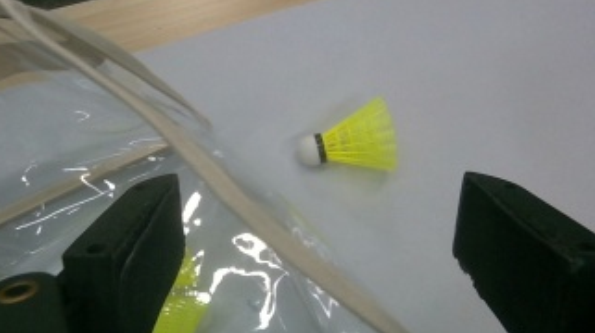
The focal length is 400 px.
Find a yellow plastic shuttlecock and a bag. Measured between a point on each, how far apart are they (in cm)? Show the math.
Yellow plastic shuttlecock: at (356, 143), depth ≈ 33.4 cm
Bag: at (36, 123), depth ≈ 33.3 cm
Difference across the image ≈ 26.8 cm
Depth difference = 33.4 − 33.3 = 0.1 cm
Distance = √(difference across the image² + depth difference²) = √(26.8² + 0.1²) = 26.8 cm
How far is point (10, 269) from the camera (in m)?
0.285
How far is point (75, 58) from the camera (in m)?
0.143
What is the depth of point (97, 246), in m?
0.068
